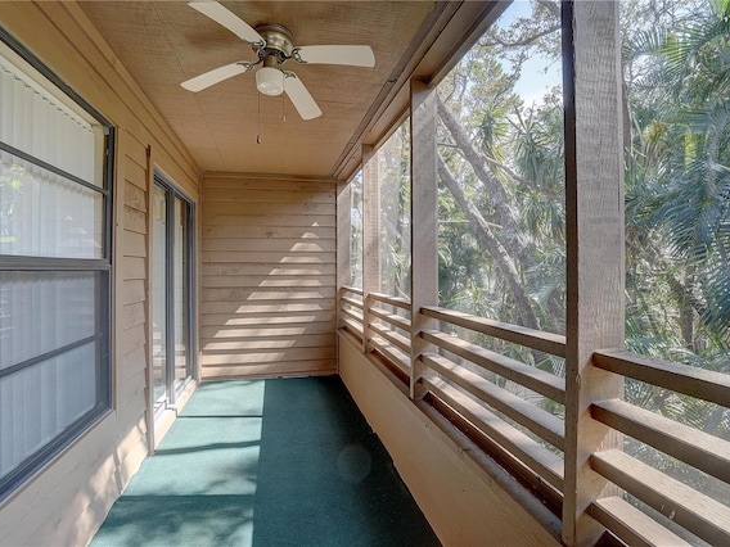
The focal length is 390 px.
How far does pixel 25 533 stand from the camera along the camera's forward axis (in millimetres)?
1303

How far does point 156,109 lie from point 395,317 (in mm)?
2194

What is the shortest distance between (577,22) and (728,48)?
523 mm

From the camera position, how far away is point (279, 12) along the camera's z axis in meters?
1.61

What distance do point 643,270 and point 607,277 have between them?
0.53m

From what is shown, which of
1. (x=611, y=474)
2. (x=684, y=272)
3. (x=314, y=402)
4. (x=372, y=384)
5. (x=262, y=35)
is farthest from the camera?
(x=314, y=402)

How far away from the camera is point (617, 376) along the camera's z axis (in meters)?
1.08

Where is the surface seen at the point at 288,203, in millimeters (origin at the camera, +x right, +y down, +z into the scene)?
(-887, -808, 4432)

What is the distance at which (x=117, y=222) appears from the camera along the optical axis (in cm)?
206

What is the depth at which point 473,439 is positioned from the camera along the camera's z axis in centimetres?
169

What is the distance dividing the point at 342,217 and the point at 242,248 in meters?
1.20

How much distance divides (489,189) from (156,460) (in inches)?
132

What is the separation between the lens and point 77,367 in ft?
5.71

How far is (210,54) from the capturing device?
1944 mm

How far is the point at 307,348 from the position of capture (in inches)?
178

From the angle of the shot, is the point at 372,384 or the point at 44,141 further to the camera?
the point at 372,384

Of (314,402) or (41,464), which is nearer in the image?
(41,464)

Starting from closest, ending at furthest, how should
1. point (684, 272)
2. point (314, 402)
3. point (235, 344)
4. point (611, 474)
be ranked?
point (611, 474)
point (684, 272)
point (314, 402)
point (235, 344)

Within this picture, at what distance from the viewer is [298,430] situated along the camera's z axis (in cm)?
300

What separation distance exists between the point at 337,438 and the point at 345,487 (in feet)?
2.14

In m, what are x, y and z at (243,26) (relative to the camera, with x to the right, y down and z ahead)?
(-0.47, -0.96, 1.48)

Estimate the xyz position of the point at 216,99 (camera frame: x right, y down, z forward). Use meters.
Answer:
(-0.96, -1.12, 2.45)

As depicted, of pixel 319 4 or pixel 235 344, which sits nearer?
pixel 319 4
